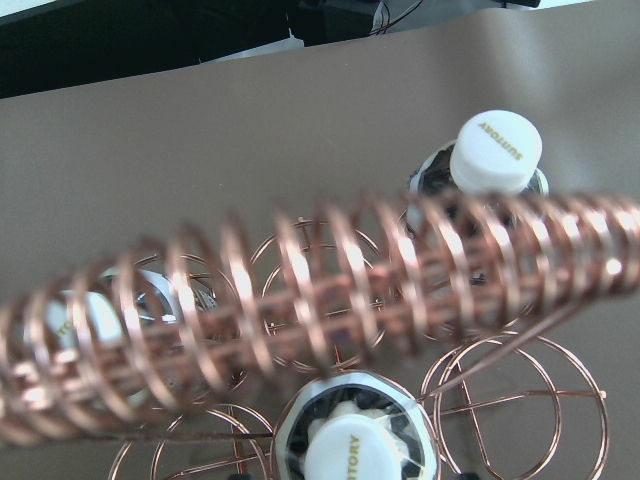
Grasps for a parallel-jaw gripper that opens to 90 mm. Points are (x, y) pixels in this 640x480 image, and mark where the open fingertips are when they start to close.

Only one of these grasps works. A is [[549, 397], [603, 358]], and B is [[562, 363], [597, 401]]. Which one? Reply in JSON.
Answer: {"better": "A", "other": "too_narrow"}

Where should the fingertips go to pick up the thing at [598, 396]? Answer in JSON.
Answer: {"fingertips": [[560, 394], [599, 370]]}

